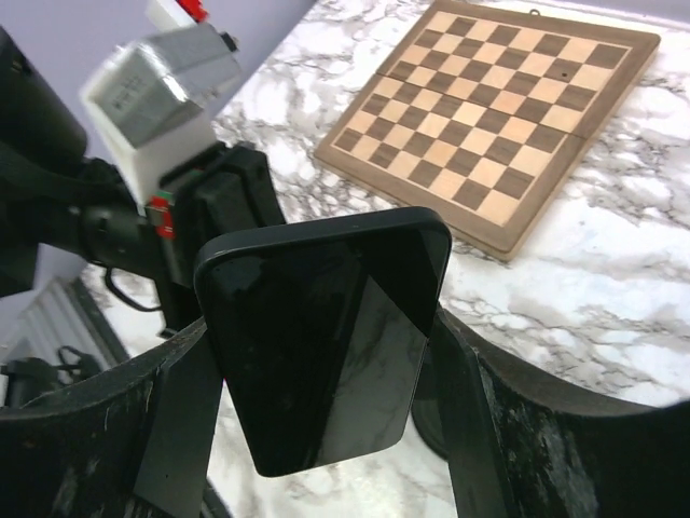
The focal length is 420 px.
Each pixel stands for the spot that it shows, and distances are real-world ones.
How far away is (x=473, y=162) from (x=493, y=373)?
408 millimetres

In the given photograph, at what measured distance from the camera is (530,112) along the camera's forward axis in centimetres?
45.5

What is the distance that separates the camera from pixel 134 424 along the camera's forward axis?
0.08 metres

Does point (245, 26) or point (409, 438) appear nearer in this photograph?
point (409, 438)

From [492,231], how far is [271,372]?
0.33 metres

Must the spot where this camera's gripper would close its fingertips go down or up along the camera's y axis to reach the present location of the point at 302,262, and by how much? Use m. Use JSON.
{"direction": "up", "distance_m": 0.019}

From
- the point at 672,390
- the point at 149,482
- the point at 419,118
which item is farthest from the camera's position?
the point at 419,118

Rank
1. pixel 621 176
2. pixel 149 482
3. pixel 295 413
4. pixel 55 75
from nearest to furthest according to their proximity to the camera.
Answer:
pixel 149 482 < pixel 295 413 < pixel 621 176 < pixel 55 75

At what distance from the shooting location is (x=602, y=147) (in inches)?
17.16

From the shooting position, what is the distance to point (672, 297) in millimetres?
359

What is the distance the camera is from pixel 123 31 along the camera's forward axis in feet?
1.99

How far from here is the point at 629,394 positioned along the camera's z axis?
344mm

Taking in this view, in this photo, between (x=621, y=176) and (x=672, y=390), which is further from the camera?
(x=621, y=176)

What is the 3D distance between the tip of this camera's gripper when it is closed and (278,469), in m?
0.08

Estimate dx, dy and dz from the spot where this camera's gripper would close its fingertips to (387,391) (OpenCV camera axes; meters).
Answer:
(0.021, 0.031, 0.016)

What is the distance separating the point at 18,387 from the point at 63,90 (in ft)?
1.34

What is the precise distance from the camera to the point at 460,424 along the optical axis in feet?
0.35

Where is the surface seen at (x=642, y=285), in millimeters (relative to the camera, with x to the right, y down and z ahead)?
(261, 21, 372)

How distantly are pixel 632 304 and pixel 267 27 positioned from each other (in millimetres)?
709

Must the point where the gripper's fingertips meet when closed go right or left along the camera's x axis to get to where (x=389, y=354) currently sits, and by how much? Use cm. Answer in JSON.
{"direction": "right", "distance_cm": 2.1}

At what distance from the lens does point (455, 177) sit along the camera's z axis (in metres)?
0.46

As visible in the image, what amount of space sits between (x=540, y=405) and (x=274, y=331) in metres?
0.08

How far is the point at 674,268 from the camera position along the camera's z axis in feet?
1.21

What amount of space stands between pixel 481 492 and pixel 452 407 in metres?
0.03

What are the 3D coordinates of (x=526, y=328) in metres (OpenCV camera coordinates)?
(0.168, 0.063, 0.395)

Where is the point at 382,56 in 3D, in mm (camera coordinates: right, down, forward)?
(50, -301, 620)

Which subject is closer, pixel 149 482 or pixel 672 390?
pixel 149 482
